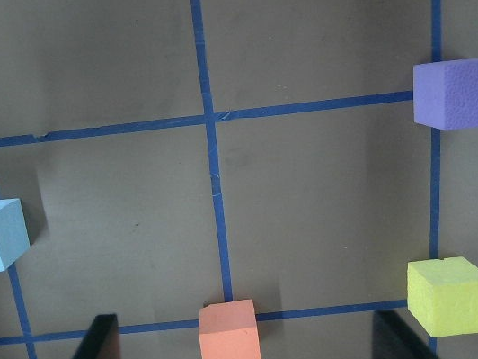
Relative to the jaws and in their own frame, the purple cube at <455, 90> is 203 mm to the right, 105 mm up and 223 mm forward.
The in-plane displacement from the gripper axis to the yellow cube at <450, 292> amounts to 225 mm to the right and 92 mm down.
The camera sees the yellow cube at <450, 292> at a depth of 416 mm.
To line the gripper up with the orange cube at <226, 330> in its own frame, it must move 136 mm down.
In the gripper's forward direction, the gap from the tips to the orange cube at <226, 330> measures 257 mm.
